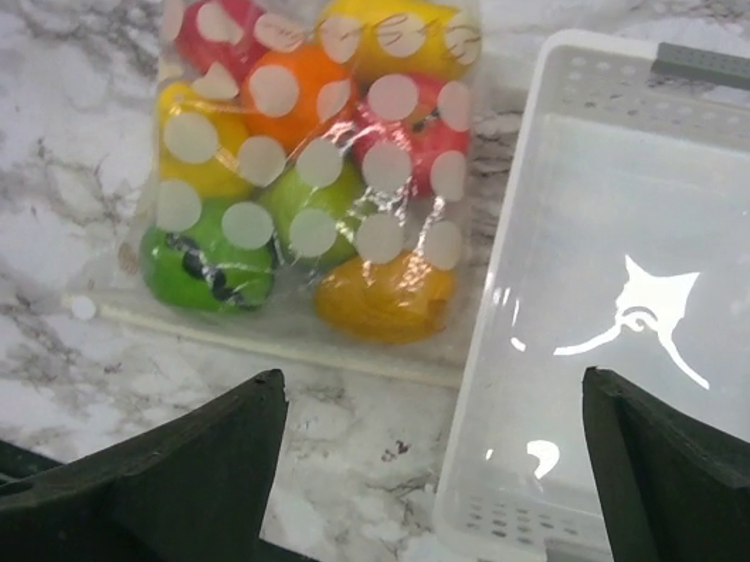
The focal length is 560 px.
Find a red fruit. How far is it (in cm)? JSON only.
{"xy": [417, 114], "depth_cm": 32.9}
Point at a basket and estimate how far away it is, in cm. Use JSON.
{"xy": [703, 213], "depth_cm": 37.8}
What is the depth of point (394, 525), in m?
0.382
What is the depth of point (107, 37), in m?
0.424
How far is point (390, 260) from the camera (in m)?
0.330
